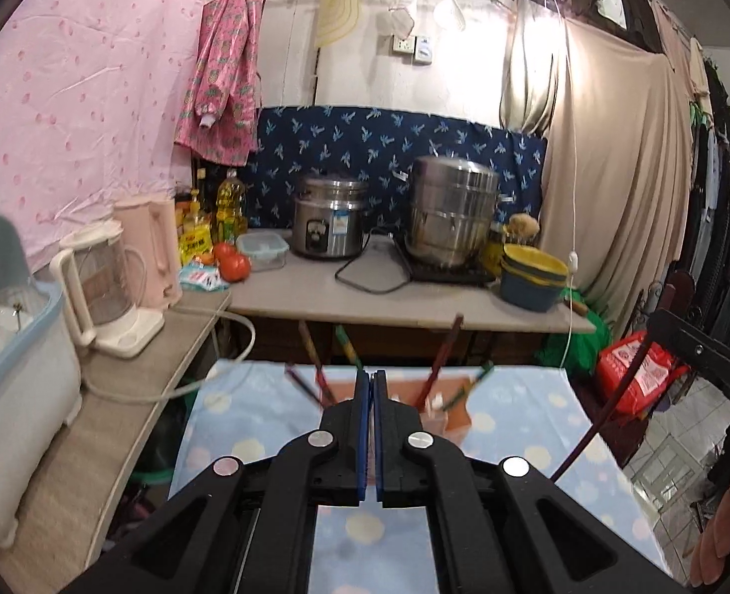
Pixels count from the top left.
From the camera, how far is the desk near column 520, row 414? Depth: 48.9 cm.
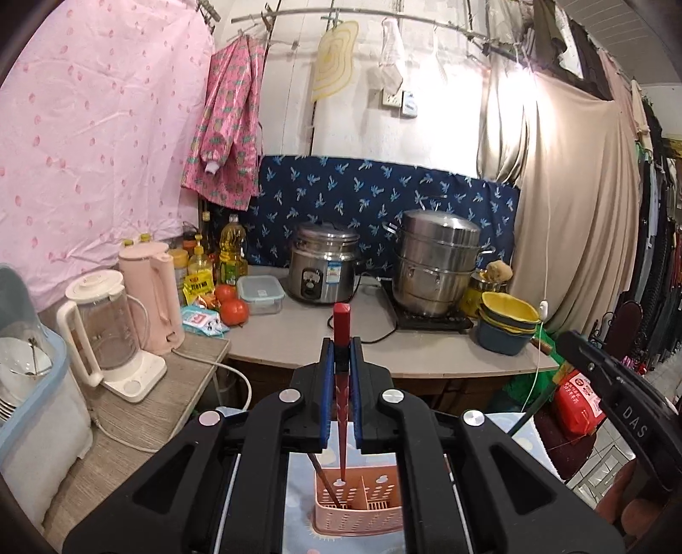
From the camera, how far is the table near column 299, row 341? Depth: 70.8 cm.
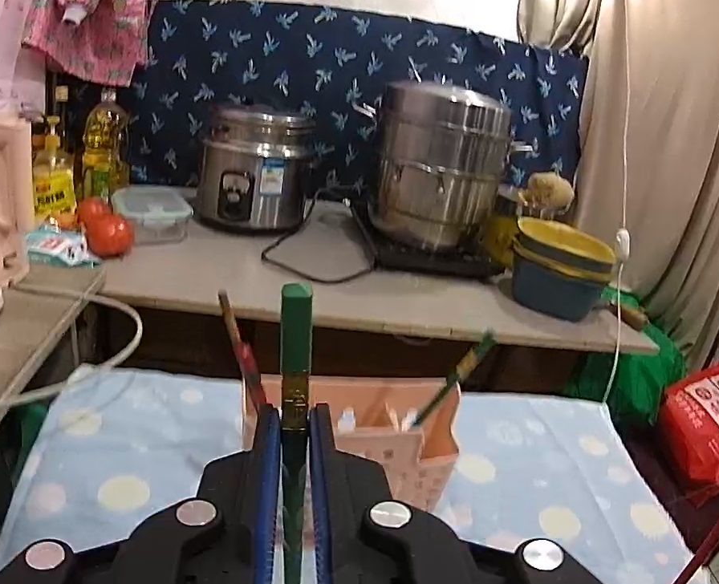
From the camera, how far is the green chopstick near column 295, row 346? Depth: 11.0 cm.
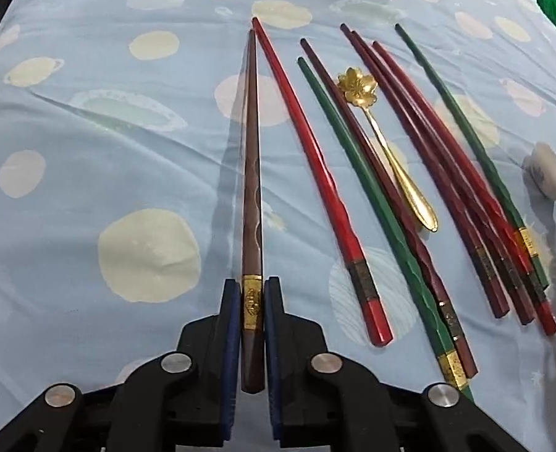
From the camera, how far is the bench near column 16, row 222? Depth: 15.5 cm.
